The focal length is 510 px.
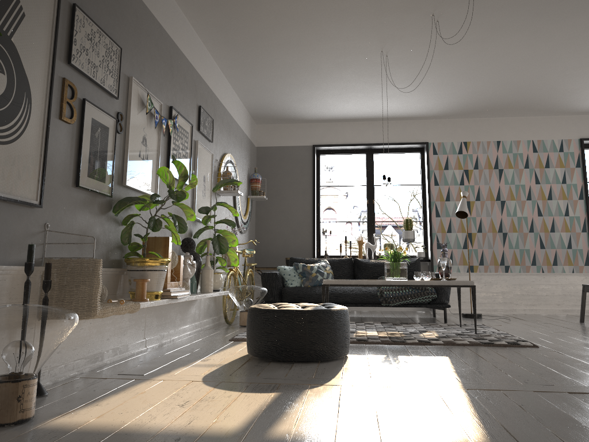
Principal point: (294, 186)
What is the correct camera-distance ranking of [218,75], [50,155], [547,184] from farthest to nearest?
1. [547,184]
2. [218,75]
3. [50,155]

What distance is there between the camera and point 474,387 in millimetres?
2581

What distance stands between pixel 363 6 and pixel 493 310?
5.04 m

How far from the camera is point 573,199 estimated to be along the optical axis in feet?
25.1

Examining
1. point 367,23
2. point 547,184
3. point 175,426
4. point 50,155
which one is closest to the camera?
point 175,426

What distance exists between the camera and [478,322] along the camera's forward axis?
6174 mm

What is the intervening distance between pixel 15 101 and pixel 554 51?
212 inches

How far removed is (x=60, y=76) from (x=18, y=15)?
1.43 ft

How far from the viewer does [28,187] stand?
2.46 meters

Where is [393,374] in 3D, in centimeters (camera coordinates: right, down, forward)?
(57, 108, 292)

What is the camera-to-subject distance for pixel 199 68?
211 inches

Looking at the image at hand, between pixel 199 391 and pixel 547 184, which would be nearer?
pixel 199 391

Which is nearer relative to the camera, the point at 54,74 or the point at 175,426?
the point at 175,426

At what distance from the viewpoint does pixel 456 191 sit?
7.88m

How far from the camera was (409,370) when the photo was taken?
9.94 feet

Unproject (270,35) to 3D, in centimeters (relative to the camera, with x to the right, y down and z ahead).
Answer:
(-25, -156, 527)

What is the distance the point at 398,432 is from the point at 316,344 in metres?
1.45

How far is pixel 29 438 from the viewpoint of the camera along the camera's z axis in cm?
176

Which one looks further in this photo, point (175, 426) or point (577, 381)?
point (577, 381)

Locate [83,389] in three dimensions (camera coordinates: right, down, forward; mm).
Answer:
(-1039, 1000, 2508)

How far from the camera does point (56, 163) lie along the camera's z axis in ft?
8.96

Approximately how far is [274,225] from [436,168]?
8.91 feet

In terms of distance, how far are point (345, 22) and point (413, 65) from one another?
137 centimetres
